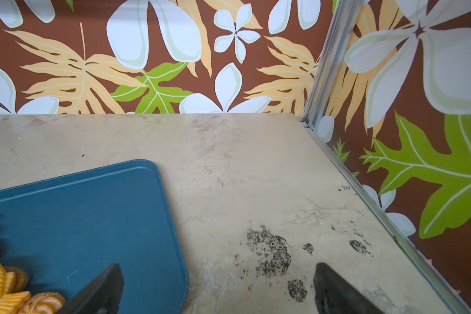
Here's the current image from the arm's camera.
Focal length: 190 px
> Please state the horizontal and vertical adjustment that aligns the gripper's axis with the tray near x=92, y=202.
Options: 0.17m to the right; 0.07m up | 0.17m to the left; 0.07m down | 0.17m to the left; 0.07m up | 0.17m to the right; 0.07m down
0.17m to the left; 0.07m down
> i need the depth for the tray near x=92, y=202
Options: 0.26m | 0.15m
0.26m
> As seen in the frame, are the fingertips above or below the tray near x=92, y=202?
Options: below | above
below
